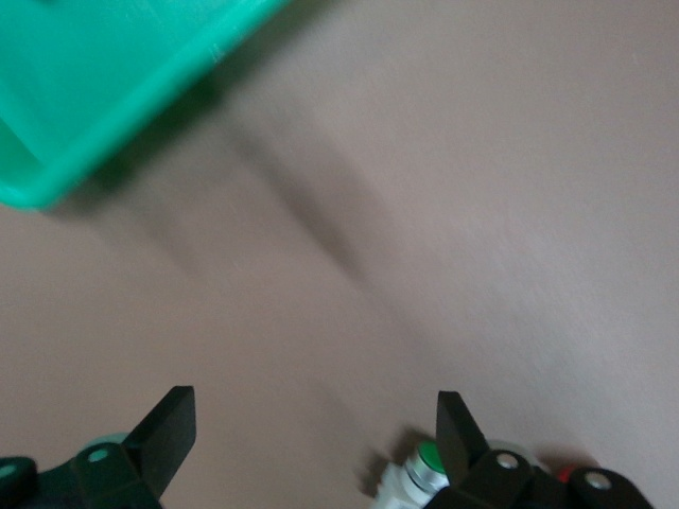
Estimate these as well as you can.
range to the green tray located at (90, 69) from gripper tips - 0.21 metres
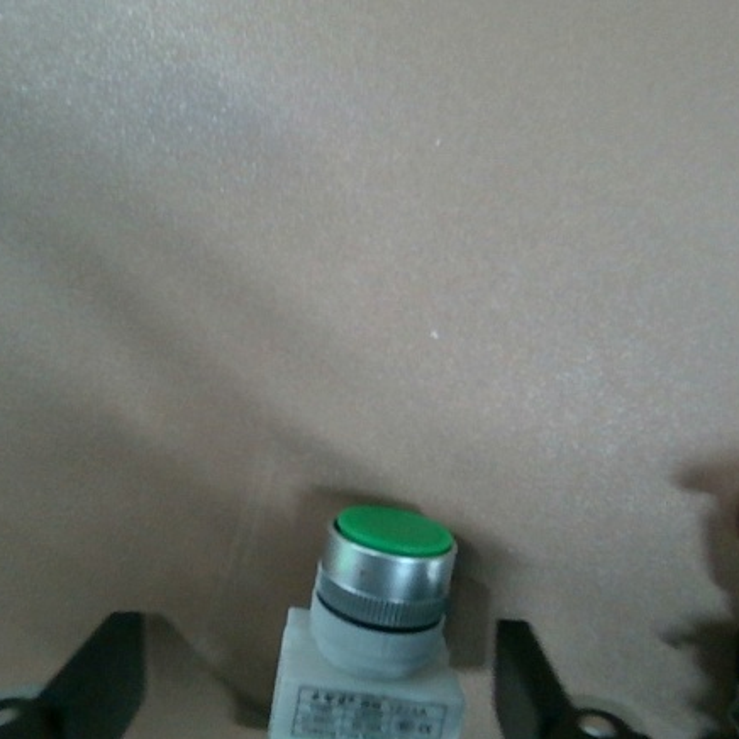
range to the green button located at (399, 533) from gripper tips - 0.05 metres
